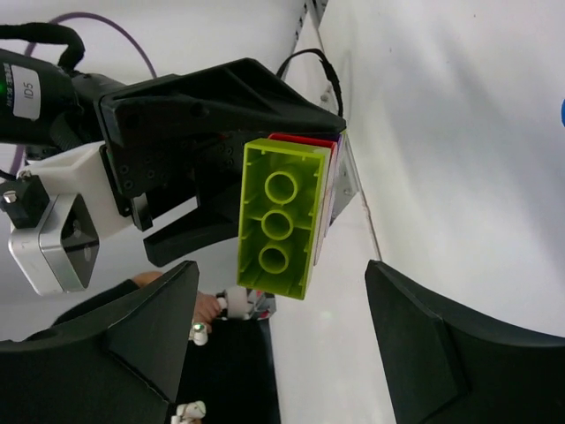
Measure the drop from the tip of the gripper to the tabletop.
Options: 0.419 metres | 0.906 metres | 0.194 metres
0.194 metres
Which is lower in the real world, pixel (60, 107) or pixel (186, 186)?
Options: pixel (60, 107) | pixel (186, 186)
pixel (186, 186)
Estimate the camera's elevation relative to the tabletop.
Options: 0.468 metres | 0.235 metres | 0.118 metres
0.235 metres
